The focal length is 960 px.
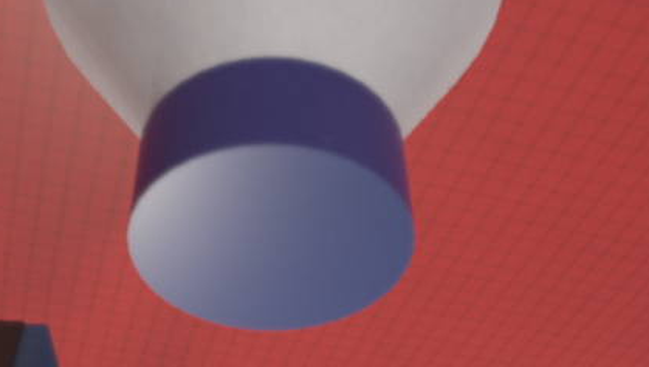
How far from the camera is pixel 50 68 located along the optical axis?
27.1 centimetres

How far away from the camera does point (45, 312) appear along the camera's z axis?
35.4 cm

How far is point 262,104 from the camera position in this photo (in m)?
0.093

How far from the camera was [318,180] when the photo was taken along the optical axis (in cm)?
9.3

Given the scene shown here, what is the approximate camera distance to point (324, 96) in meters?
0.096

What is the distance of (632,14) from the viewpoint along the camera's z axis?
10.48 inches

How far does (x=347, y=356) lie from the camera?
1.253 ft
